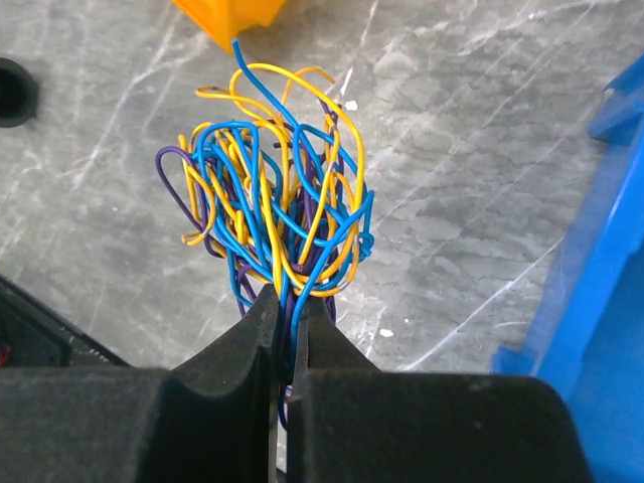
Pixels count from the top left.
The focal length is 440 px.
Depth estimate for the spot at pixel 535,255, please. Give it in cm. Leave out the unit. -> 24.1
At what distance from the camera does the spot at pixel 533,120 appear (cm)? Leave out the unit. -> 23.4
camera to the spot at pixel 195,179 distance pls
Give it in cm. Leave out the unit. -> 14.2
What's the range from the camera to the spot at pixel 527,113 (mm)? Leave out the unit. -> 235
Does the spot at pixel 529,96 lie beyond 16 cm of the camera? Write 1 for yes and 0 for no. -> 1
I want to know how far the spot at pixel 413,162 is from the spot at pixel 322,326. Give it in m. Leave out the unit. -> 0.179
